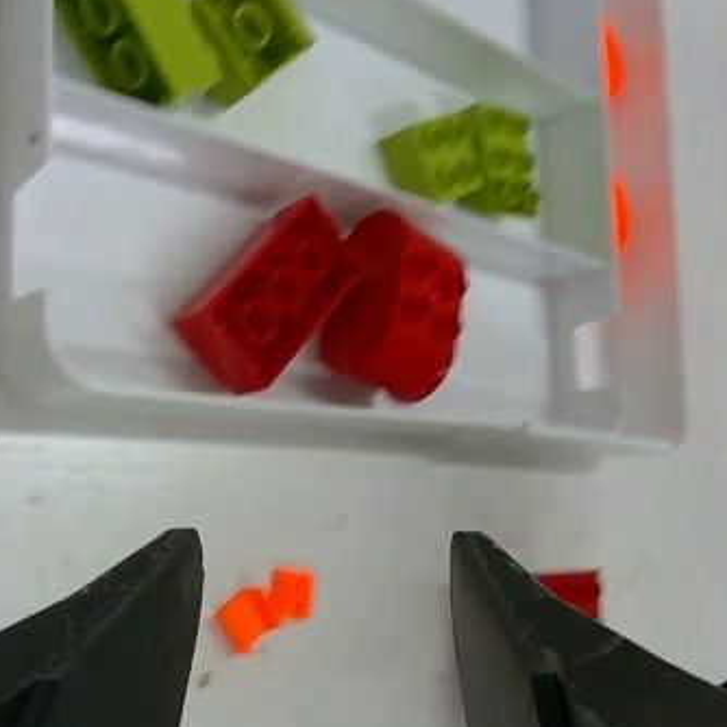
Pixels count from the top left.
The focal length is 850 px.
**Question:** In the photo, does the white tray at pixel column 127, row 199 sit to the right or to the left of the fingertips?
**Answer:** left

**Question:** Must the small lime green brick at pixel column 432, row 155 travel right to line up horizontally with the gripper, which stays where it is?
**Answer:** Nope.

